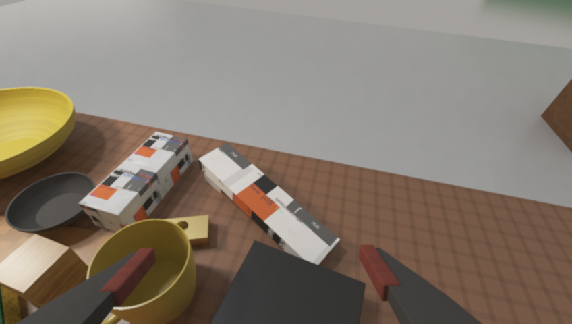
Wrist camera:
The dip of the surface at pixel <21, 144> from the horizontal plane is 0 deg.
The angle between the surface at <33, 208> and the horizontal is 38 deg.
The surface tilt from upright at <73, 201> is 90 deg.
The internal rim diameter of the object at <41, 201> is 9cm.
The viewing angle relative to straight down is 47 deg.
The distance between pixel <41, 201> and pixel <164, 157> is 17cm.
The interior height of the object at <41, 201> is 2cm.
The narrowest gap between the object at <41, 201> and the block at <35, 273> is 4cm.
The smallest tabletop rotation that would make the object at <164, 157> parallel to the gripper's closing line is 73 deg.
